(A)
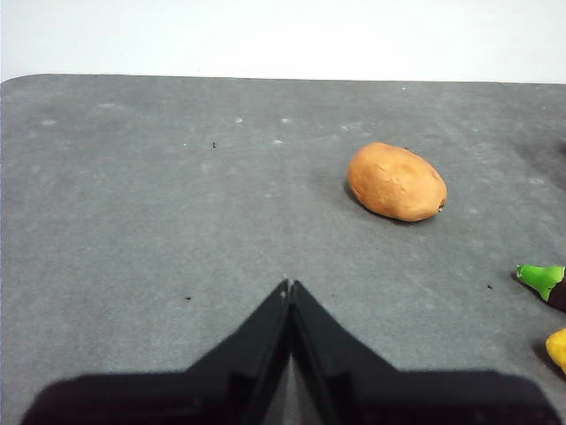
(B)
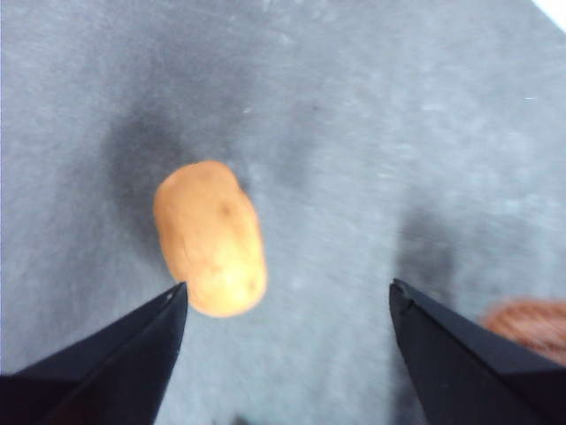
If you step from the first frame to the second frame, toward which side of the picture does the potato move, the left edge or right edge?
left edge

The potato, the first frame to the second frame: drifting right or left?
left

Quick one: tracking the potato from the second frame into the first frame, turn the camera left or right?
right

